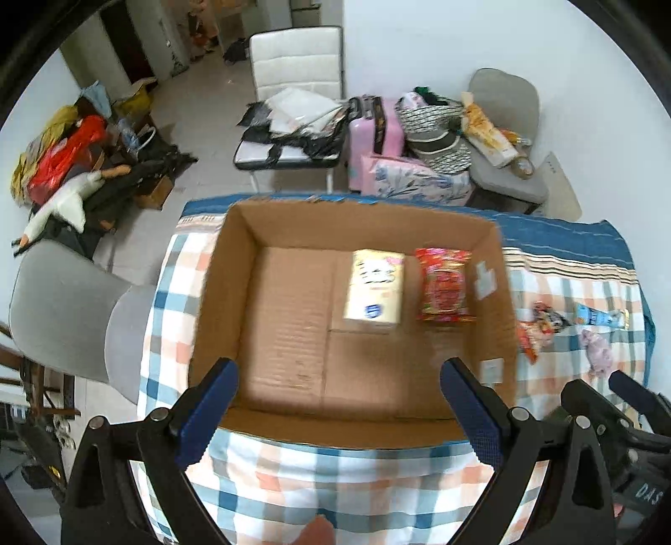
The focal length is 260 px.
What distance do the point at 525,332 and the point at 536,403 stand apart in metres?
0.12

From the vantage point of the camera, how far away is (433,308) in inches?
12.50

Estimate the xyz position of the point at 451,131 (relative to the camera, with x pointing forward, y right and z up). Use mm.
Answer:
(850, 466, 634)

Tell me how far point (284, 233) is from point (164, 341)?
0.831 ft

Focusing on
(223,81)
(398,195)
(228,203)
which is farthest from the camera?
(223,81)

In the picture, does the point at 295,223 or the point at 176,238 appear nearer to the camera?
the point at 295,223

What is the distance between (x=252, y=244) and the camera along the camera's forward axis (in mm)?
357

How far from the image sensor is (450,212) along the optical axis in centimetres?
28.1

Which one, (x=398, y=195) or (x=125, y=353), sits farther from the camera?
(x=398, y=195)

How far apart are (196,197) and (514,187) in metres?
1.71

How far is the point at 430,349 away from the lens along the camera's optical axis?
326 mm

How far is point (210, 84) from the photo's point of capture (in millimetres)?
2019

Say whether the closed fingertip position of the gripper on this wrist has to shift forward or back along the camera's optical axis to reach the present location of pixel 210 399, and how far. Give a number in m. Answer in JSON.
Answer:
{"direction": "back", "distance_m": 0.052}

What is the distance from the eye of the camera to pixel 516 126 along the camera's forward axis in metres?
0.82

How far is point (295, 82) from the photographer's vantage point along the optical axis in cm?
87.1

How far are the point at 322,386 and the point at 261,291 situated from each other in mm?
156

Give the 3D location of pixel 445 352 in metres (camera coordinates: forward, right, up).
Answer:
(0.323, 0.146, -0.092)

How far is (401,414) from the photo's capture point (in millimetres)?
296

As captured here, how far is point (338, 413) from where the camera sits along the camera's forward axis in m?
0.30

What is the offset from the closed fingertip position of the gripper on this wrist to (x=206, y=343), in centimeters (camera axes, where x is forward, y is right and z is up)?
(11.8, -14.2, -2.9)

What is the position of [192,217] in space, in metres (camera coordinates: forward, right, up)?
(0.417, -0.275, 0.127)

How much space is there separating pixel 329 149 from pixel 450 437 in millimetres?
932

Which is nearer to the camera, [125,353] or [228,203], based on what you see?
[228,203]

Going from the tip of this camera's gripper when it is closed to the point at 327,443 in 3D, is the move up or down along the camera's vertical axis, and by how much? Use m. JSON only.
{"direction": "down", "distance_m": 0.105}

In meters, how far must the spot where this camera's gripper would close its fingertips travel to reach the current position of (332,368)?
0.20

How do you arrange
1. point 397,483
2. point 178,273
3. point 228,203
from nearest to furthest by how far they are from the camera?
1. point 397,483
2. point 178,273
3. point 228,203

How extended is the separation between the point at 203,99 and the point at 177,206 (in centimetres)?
156.2
